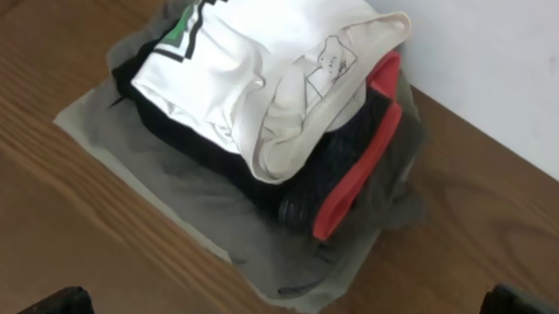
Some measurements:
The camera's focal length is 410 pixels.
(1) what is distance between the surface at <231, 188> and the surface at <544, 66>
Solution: Approximately 12.8 inches.
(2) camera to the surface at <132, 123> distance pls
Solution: Approximately 15.2 inches.
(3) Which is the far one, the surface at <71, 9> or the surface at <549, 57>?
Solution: The surface at <71, 9>.
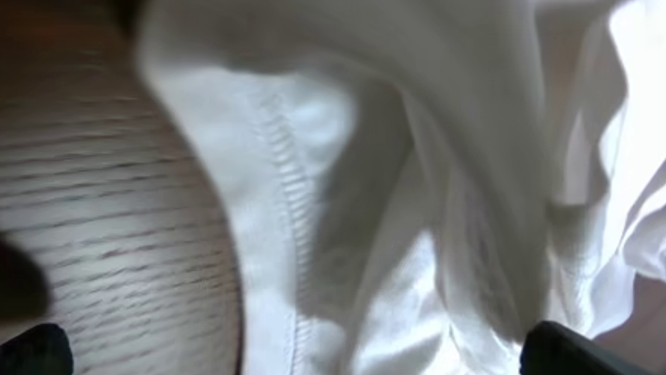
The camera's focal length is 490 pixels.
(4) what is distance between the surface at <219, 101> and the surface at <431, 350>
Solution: Approximately 3.9 inches.
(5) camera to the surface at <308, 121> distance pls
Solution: Approximately 4.4 inches.
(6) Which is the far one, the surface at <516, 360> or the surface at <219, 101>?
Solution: The surface at <516, 360>.
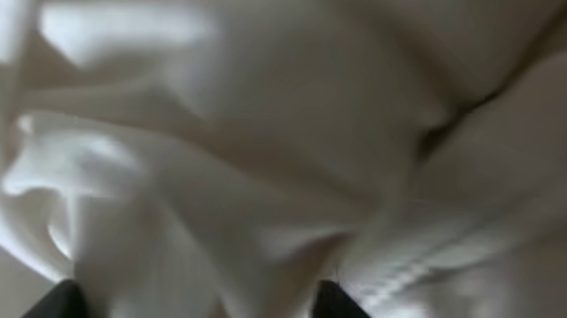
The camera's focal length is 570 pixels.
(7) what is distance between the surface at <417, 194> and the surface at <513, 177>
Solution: Approximately 0.8 inches.
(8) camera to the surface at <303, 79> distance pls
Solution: Approximately 5.3 inches.
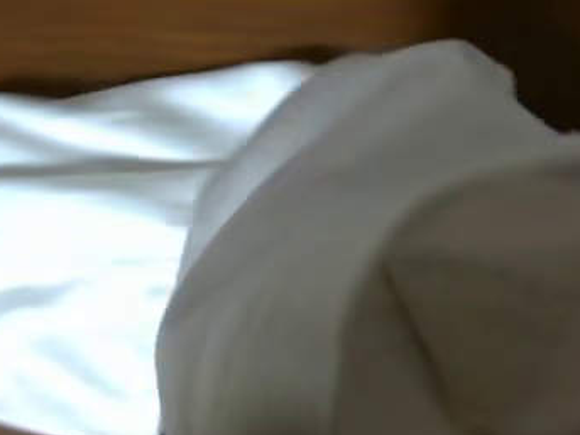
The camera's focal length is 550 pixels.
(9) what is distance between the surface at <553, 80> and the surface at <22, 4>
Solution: Approximately 8.4 inches.
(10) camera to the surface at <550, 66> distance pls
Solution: Approximately 7.1 inches.
